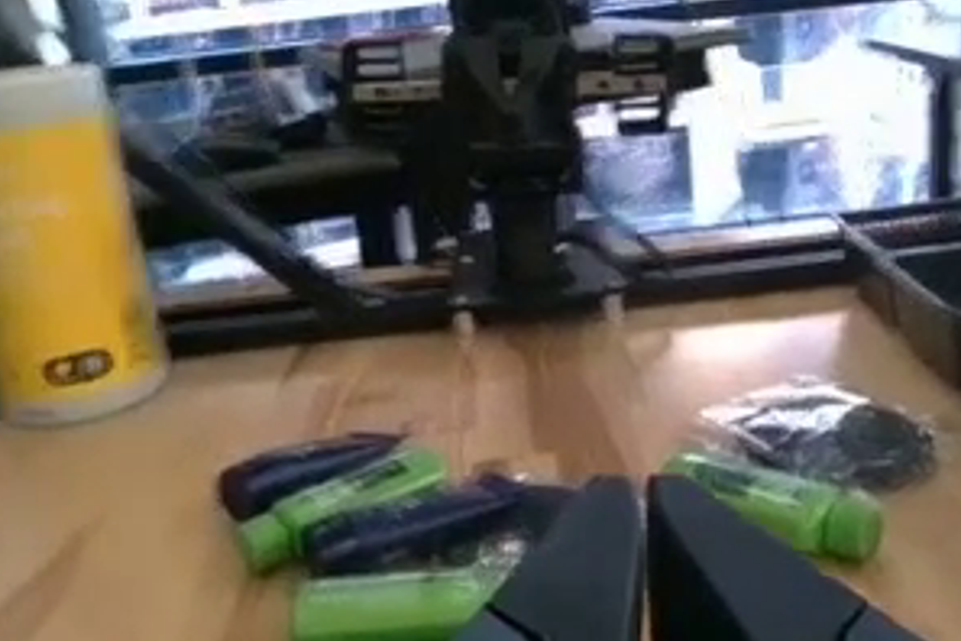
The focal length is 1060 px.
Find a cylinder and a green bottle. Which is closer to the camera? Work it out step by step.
Cylinder: pixel (11, 124), depth ≈ 59.2 cm
Green bottle: pixel (409, 474), depth ≈ 49.7 cm
Comparison: 49.7 < 59.2
Answer: green bottle
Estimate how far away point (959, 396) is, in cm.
57.0
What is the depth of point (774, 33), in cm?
352.7
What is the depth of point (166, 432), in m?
0.63
